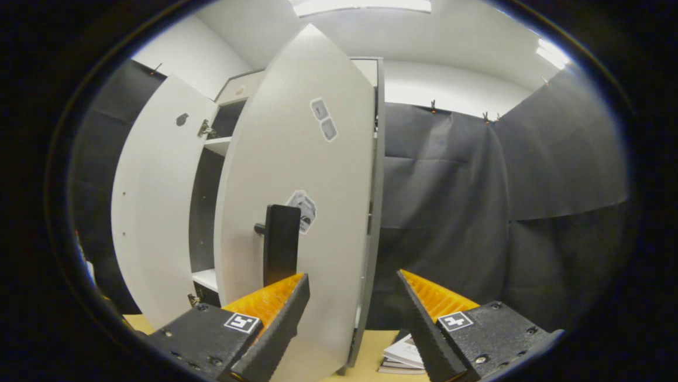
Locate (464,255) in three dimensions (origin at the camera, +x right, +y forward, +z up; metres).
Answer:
(0.629, 0.732, -0.356)

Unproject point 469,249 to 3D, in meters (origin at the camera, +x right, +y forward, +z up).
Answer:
(0.653, 0.729, -0.326)

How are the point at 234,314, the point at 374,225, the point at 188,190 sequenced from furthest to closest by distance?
the point at 188,190 > the point at 374,225 > the point at 234,314

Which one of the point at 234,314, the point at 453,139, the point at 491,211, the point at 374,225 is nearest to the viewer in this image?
the point at 234,314

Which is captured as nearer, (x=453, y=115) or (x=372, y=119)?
(x=372, y=119)

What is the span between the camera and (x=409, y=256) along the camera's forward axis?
80.0cm

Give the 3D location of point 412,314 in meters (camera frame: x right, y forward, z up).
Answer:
(0.044, 0.084, -0.085)

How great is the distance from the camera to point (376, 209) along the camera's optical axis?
334 mm

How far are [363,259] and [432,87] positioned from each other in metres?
1.29

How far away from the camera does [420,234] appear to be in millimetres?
802

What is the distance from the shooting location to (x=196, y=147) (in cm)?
40.5

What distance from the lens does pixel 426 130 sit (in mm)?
899

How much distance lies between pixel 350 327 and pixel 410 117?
107.3cm

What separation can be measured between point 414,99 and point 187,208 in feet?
4.13

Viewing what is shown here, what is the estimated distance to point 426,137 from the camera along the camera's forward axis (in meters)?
0.89

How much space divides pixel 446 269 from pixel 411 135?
804 millimetres

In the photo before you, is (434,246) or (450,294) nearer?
(450,294)

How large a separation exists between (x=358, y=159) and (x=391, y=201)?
0.59 meters

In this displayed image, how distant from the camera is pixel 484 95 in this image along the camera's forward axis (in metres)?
0.89

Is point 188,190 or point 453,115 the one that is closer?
point 188,190

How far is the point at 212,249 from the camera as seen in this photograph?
49.8 centimetres

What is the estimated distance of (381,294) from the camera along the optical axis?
0.79m

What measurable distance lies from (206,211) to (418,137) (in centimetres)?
100.4
